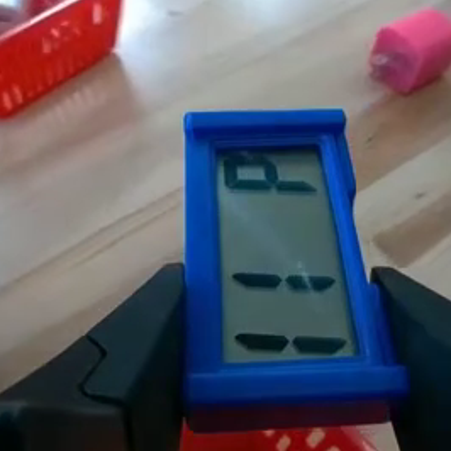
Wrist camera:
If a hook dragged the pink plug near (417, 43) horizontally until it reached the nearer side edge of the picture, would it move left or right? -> right
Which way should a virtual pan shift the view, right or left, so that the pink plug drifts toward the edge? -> left
